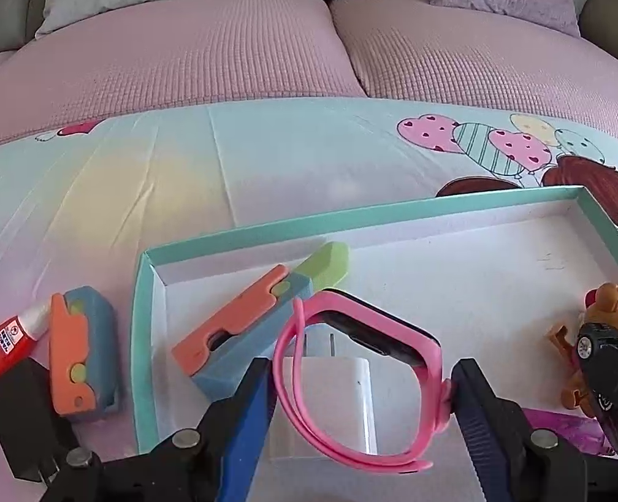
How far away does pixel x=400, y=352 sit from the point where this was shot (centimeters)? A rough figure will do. 11 centimeters
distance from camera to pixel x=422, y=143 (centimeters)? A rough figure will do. 28 centimeters
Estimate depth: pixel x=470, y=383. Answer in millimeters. 94 millimeters
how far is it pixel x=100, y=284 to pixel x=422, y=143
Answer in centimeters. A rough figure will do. 25 centimeters
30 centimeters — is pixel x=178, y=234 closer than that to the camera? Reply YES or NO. YES
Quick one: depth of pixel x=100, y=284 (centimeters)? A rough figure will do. 20 centimeters
